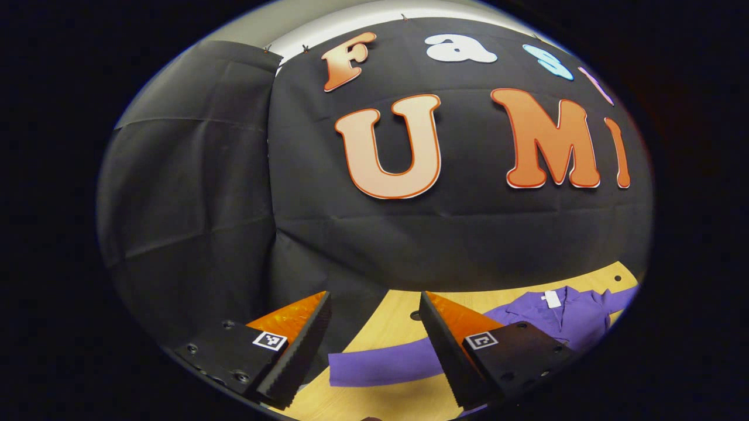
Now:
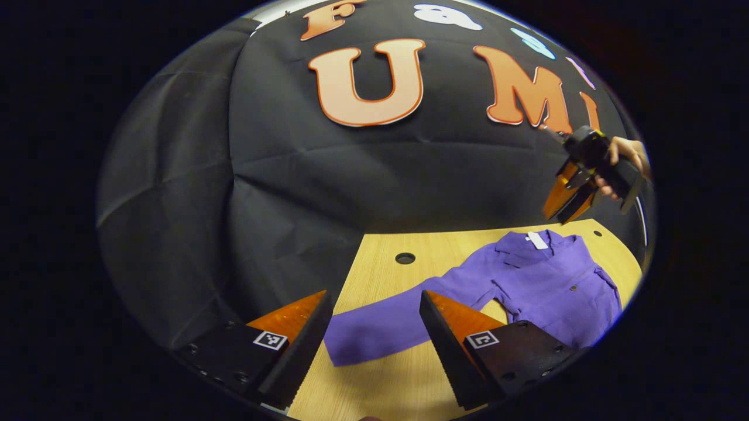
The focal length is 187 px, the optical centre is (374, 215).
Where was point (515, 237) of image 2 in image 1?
[531, 296]
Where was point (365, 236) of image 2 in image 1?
[389, 291]
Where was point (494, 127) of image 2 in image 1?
[514, 193]
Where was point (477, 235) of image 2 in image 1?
[494, 296]
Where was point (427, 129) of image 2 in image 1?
[447, 203]
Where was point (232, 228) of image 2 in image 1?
[272, 273]
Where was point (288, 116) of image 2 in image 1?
[323, 183]
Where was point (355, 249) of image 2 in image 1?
[379, 301]
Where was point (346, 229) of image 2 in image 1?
[373, 284]
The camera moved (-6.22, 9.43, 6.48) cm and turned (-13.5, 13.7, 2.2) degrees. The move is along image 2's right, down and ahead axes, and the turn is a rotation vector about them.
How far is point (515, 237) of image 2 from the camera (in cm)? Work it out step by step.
In image 1: (531, 296)
Lens distortion: too large to triangulate
Depth: about 48.1 cm
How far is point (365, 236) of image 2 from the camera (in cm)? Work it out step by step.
In image 1: (389, 291)
Lens distortion: too large to triangulate
Depth: about 64.5 cm
